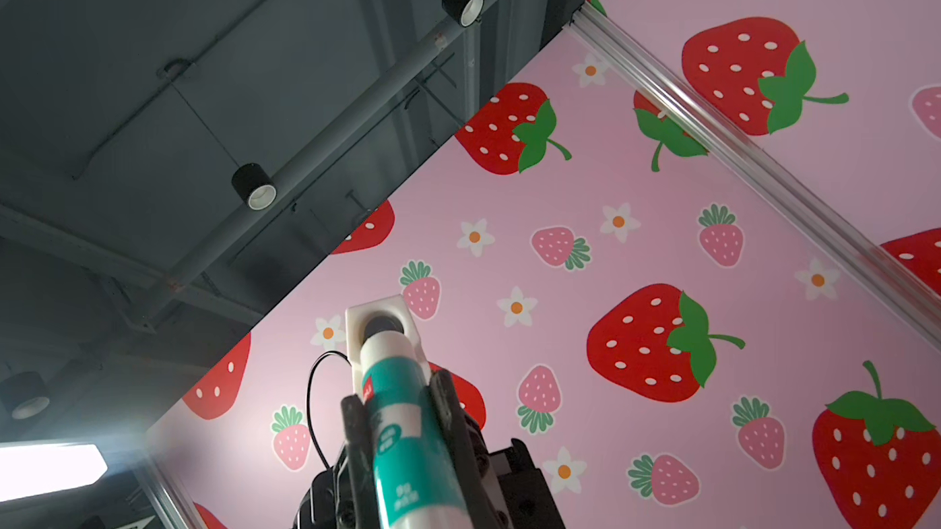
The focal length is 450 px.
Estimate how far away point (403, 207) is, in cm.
76.4
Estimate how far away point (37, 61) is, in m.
1.893
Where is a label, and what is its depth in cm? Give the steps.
Location: (415, 477)
Endpoints: (374, 449), (439, 429)
Size in pixels = sqrt((439 - 374)**2 + (449 - 429)**2) = 68 px
Real size ~ 1.6 cm
Depth = focal length * real size / size in pixels = 450 * 1.6 / 68 = 10.6 cm
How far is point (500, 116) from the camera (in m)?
0.773
